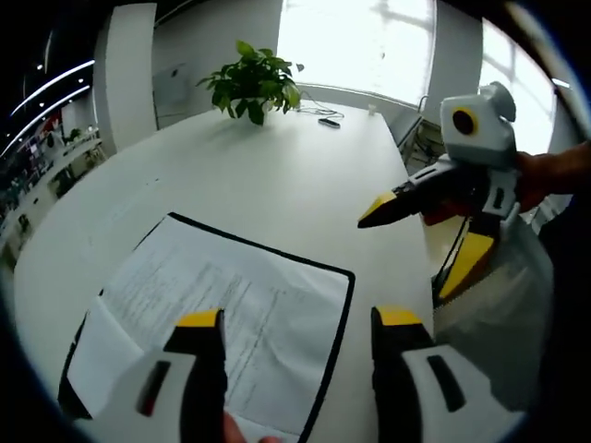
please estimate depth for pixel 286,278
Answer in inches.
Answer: Somewhere near 8.3 in.
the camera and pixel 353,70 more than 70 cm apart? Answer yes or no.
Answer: yes
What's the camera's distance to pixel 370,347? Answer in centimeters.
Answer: Its depth is about 16.2 cm.
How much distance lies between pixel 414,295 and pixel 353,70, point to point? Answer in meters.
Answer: 2.345 m
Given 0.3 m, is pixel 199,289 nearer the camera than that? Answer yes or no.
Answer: yes
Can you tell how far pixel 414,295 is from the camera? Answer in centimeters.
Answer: 20.8 cm from the camera.
